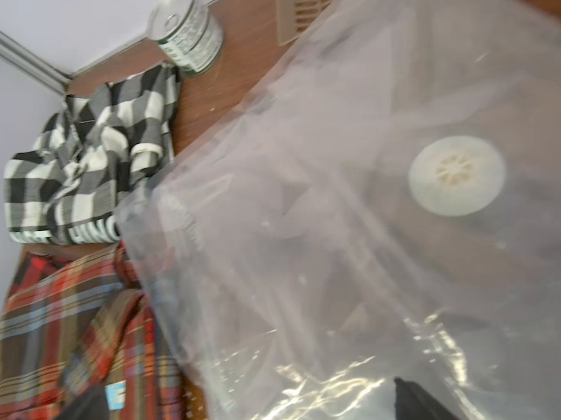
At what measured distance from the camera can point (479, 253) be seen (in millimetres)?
237

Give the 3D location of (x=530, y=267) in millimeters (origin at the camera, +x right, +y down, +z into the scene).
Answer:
(156, 35, 224)

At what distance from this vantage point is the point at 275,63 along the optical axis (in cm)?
39.7

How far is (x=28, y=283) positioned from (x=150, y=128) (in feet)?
1.128

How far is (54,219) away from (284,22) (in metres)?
0.424

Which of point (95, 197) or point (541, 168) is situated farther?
point (95, 197)

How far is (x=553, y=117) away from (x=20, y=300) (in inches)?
25.20

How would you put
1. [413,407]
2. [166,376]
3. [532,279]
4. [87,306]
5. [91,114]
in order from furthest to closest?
[91,114]
[87,306]
[166,376]
[532,279]
[413,407]

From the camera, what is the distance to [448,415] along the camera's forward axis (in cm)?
8.0

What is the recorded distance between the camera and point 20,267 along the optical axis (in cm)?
52.1

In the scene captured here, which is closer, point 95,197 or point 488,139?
point 488,139

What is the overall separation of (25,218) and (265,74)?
1.490 ft

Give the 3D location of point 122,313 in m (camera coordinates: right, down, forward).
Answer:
(-0.178, 0.110, 0.326)

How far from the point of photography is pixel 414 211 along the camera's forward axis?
0.863 ft

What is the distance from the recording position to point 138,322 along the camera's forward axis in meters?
0.310

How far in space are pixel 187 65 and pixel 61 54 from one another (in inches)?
14.80

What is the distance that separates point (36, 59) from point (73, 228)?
1.437 feet

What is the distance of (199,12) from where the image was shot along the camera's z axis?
41.2 cm

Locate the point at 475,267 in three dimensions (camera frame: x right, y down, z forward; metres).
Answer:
(0.130, 0.037, 0.235)

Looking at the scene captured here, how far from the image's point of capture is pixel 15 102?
57.2cm

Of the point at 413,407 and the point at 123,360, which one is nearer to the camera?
the point at 413,407

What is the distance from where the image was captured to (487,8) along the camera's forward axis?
1.002 ft

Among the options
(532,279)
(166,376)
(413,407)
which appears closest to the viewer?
(413,407)
